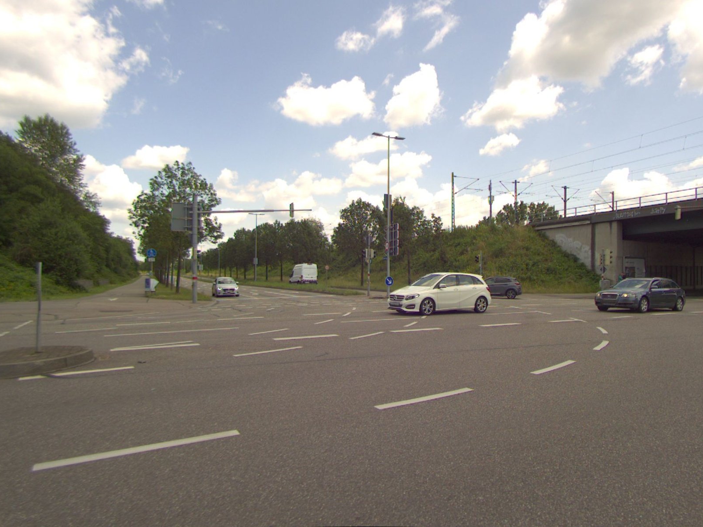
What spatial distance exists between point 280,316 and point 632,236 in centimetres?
4071

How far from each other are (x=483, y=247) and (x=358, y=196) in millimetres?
15613

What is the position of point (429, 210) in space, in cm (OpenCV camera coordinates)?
(927, -604, 5126)

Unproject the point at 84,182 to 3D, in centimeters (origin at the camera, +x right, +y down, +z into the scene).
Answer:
(-2825, -823, 4693)

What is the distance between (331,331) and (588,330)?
256 inches

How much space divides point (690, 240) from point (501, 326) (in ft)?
166

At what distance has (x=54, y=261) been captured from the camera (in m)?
33.7

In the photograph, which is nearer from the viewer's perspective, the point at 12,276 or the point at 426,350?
the point at 426,350

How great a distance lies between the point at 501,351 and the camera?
771cm

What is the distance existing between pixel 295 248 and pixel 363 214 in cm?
2239

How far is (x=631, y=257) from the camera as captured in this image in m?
39.4

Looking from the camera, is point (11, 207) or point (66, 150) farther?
point (66, 150)

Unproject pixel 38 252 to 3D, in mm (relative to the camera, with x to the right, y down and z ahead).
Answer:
(-23444, -786, 33294)

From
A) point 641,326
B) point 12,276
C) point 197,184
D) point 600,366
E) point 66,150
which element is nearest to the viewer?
point 600,366

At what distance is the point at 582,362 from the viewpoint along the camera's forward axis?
6943 mm

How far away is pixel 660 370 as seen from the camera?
250 inches

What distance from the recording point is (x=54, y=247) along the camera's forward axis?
1310 inches

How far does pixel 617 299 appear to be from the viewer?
17889 millimetres

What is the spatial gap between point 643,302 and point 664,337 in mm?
9012

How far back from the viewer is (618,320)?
42.7 feet

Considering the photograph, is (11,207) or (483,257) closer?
(11,207)

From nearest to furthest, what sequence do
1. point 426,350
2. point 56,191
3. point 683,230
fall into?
point 426,350 < point 683,230 < point 56,191

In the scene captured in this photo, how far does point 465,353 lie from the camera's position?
7496 millimetres
